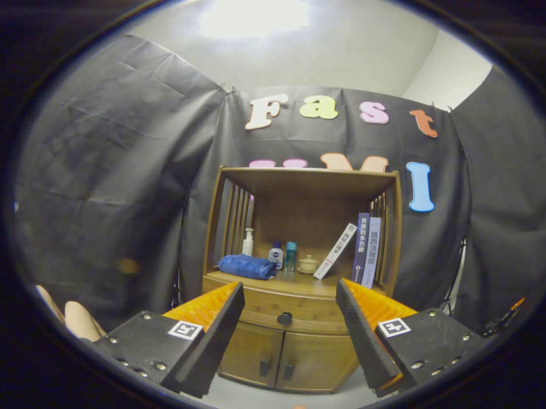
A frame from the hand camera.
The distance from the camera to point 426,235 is 0.678 meters.
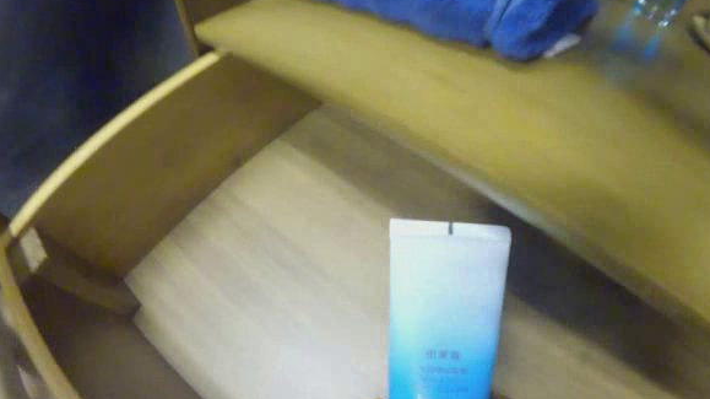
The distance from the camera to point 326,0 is 0.210 meters.
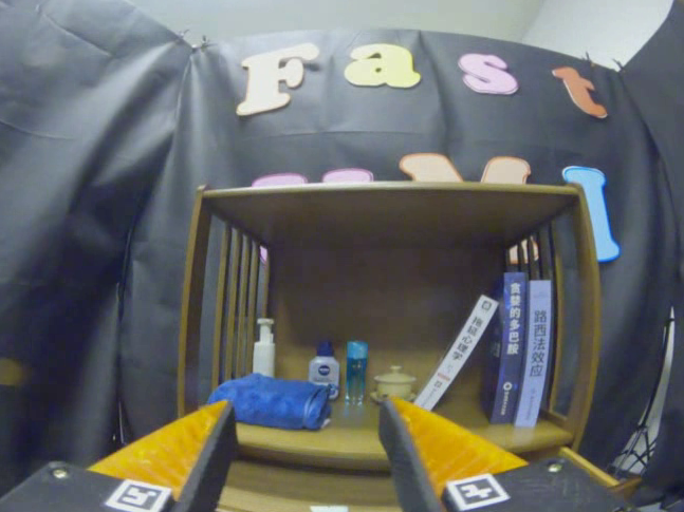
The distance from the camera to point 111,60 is 0.688 meters.
